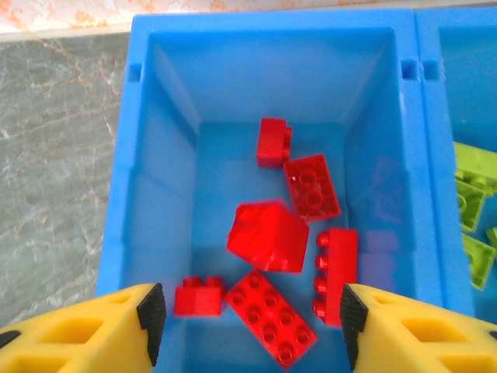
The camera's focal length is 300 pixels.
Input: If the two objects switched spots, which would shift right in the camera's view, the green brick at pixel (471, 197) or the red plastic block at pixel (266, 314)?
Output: The red plastic block
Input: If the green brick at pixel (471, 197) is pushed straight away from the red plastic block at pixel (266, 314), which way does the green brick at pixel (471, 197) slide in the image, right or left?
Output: Right
